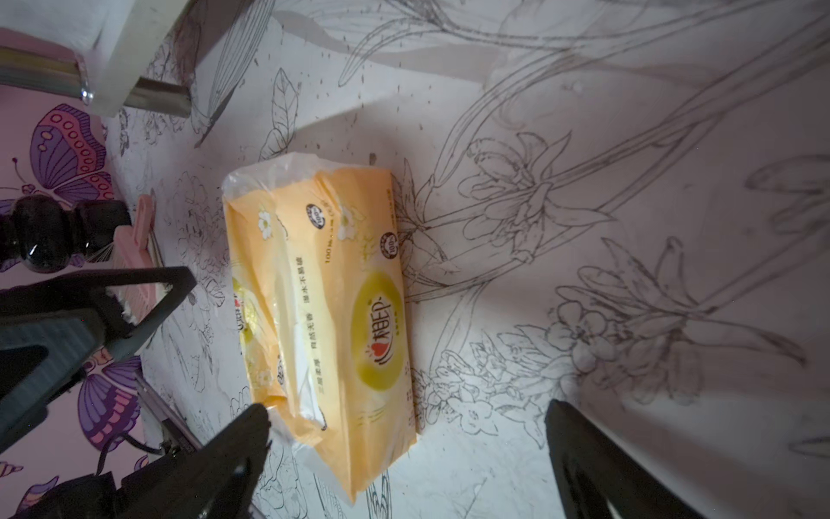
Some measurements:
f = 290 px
Prompt: What's the sideways correction so the jaws line up with the pale yellow tissue pack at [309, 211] (inches)? Just the number. Use signs: + is left.
Response: 1.5

Prompt: How far ahead of your fingertips is the pale yellow tissue pack, counting only the way the gripper faces (inches)? Just the number.
Response: 1.6

